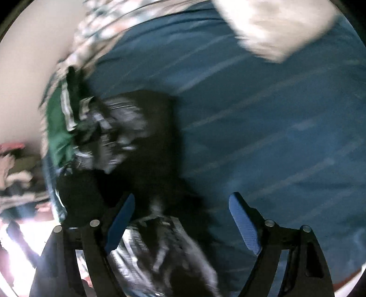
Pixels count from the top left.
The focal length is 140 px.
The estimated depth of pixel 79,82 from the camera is 0.303 m.
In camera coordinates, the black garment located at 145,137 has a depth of 0.194 m.
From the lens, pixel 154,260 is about 0.183 m away.
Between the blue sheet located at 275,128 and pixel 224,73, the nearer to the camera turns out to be the blue sheet located at 275,128.
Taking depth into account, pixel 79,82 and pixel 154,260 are 0.484 m apart.
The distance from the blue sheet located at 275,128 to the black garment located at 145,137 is 0.164 m.
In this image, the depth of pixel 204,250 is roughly 0.154 m.
